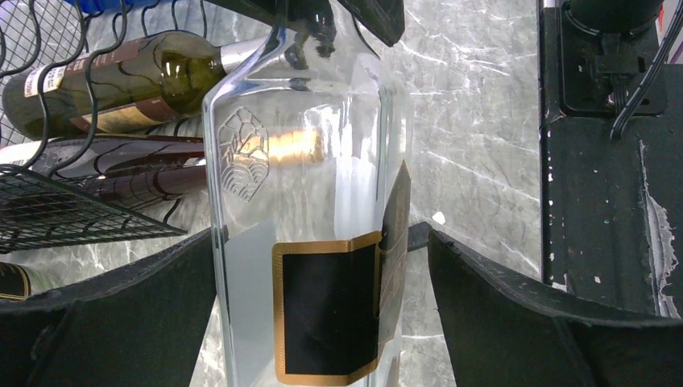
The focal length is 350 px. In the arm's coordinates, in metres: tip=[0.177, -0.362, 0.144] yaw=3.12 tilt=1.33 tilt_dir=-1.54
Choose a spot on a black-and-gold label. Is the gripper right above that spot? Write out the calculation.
Black-and-gold label: at (18, 285)
Where the gripper would land: (326, 236)
Gap right in the picture ≈ -0.275 m
Gap up in the picture ≈ 0.002 m
Picture right, in the arm's axes = (cos(yaw), sin(yaw)) = (cos(3.12), sin(3.12)) = (-1.000, 0.022)
Picture up, in the arm's axes = (-sin(yaw), cos(yaw)) = (-0.022, -1.000)
Move = gap right × picture right + gap up × picture up = -0.275 × (-1.000, 0.022) + 0.002 × (-0.022, -1.000) = (0.275, -0.008) m
New position = tip + move = (0.177, -0.362) + (0.275, -0.008) = (0.452, -0.370) m
Distance to move = √(0.275² + (-0.008)²) = 0.275 m
Lined up (within 0.02 m)? 0.275 ≥ 0.02, so no
